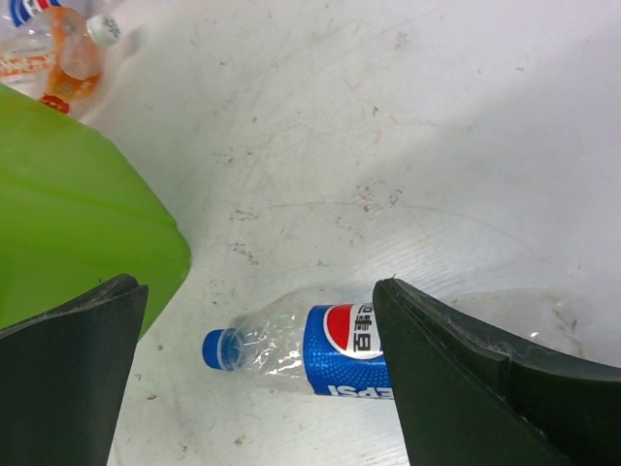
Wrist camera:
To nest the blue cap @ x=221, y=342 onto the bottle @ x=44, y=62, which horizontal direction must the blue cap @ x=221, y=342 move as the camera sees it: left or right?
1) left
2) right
1
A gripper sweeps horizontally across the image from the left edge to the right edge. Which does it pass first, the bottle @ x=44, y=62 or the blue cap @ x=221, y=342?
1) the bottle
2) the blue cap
1
